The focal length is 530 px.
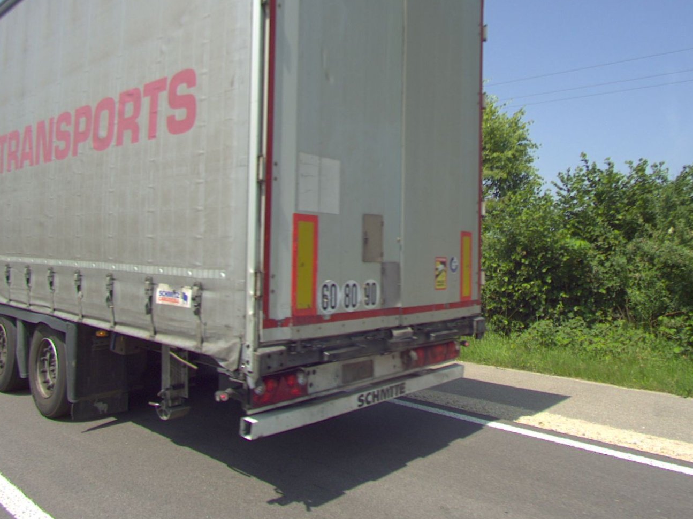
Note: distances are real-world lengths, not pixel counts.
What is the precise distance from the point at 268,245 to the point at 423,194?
855mm

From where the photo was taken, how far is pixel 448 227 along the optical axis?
203cm

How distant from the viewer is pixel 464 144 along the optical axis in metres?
1.99

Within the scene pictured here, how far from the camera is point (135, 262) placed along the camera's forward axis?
341cm

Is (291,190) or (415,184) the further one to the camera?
(291,190)

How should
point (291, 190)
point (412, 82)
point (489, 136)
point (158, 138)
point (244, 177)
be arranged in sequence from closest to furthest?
point (489, 136)
point (412, 82)
point (291, 190)
point (244, 177)
point (158, 138)

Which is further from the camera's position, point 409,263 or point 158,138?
point 158,138

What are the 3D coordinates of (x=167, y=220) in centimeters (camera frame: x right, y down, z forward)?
(-108, -23, 321)

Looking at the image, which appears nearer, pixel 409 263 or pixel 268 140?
pixel 409 263

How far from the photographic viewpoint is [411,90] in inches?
83.4

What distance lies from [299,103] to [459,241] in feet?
3.36

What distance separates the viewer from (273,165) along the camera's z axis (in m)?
2.58

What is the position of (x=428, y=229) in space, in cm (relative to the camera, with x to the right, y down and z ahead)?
(32, -12, 209)

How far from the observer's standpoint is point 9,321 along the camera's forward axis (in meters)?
9.47

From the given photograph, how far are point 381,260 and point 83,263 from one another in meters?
2.77

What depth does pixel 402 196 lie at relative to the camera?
85.4 inches

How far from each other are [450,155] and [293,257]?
2.80 ft

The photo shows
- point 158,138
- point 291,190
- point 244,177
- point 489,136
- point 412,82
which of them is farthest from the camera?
point 158,138

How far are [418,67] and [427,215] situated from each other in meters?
0.58

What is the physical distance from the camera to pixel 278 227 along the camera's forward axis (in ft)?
8.35

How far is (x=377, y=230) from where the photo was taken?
7.29 feet

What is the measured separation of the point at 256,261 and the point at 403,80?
1.06m

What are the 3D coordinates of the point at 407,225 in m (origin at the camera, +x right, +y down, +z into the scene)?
(0.25, -0.14, 2.15)
